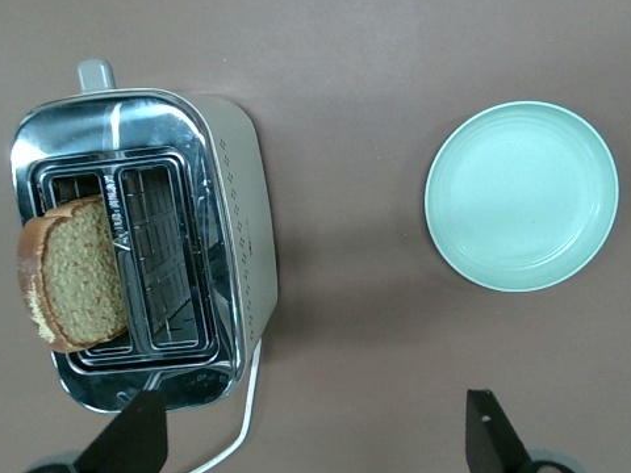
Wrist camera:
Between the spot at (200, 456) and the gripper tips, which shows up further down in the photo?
The spot at (200, 456).
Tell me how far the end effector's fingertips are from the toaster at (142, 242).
Roughly 0.265 meters.
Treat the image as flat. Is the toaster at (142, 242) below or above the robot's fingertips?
Above.
